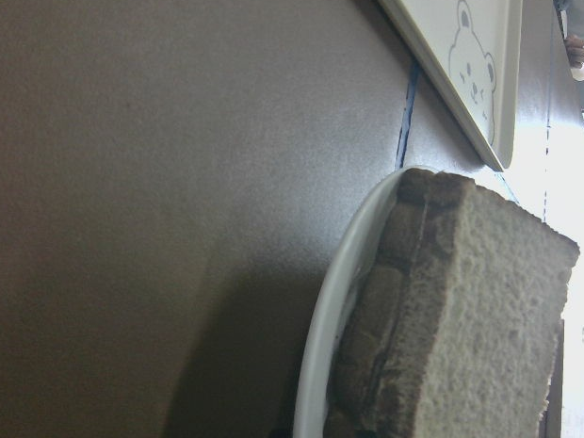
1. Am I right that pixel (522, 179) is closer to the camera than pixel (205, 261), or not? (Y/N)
N.
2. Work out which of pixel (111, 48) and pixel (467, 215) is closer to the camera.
pixel (111, 48)
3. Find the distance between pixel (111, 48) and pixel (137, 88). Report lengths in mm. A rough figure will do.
12
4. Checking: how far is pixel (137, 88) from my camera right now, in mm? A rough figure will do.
122
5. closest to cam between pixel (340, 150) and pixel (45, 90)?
pixel (45, 90)
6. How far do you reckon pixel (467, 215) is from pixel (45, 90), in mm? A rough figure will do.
132
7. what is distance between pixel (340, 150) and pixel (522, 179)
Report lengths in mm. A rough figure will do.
359
